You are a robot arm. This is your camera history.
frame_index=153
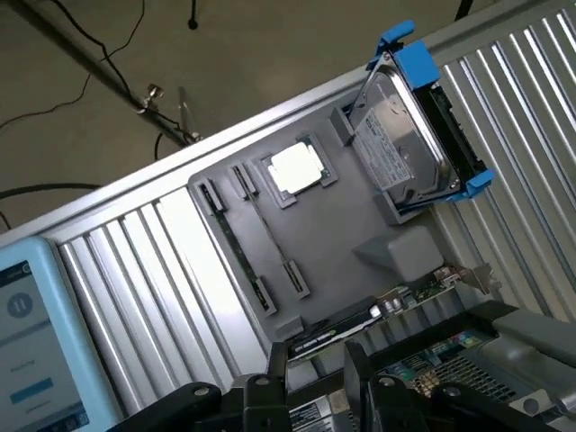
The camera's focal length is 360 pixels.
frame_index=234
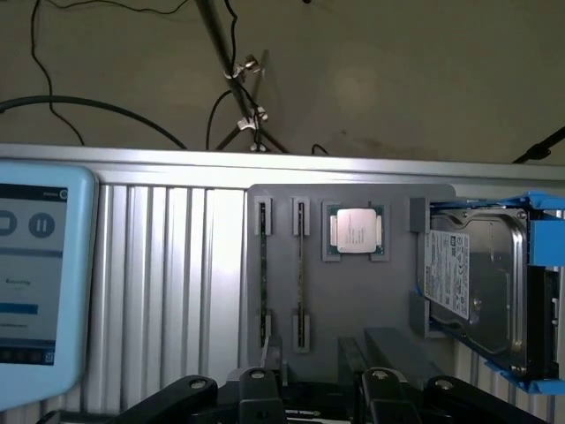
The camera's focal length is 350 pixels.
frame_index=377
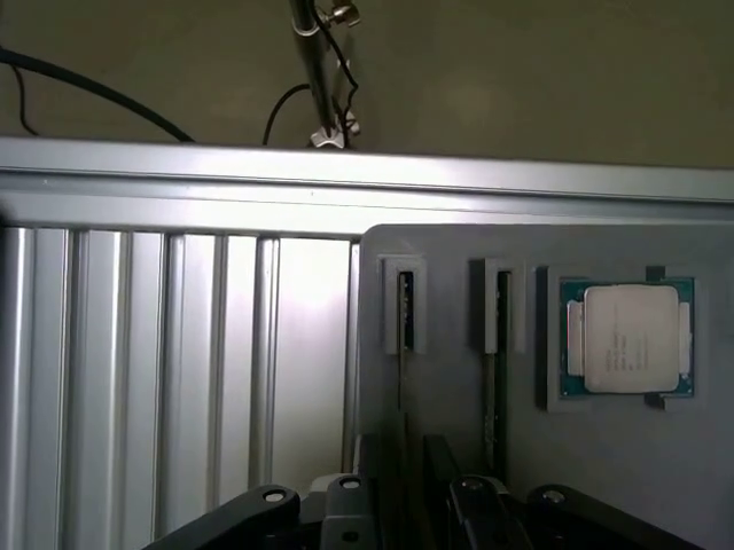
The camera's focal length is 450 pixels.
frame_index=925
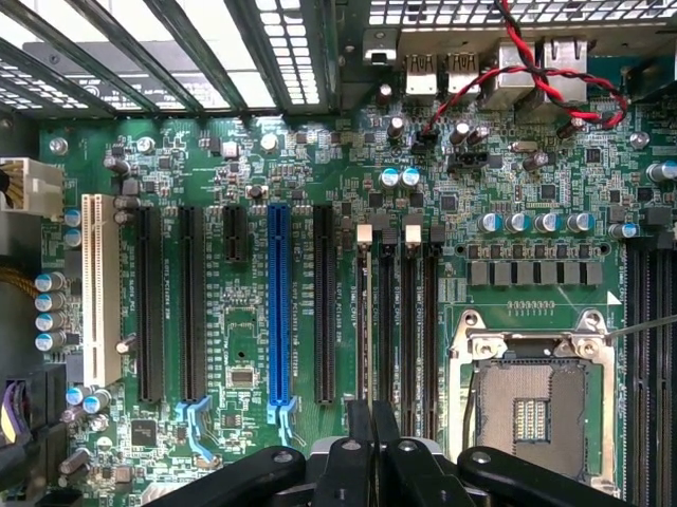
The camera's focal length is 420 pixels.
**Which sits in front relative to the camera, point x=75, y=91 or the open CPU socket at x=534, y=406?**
Looking at point x=75, y=91 and the open CPU socket at x=534, y=406, the camera sits closer to point x=75, y=91.

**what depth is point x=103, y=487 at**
From the viewpoint of this photo, point x=103, y=487 is 19.8 centimetres away.

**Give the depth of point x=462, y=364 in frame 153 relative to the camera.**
The camera sees point x=462, y=364 in frame 153 at a depth of 29.3 centimetres.

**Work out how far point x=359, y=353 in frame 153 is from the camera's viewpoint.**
The camera sees point x=359, y=353 in frame 153 at a depth of 12.4 centimetres.

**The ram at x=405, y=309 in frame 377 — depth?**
The ram at x=405, y=309 in frame 377 sits 16.7 centimetres from the camera.

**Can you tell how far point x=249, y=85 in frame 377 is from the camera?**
From the lens, point x=249, y=85 in frame 377 is about 101.9 centimetres away.

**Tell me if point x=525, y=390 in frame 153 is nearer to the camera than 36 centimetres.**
Yes.

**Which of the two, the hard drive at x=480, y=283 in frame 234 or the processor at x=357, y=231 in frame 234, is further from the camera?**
Given the hard drive at x=480, y=283 in frame 234 and the processor at x=357, y=231 in frame 234, the farther one from the lens is the processor.

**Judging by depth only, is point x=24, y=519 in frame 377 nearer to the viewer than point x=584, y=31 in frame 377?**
Yes.

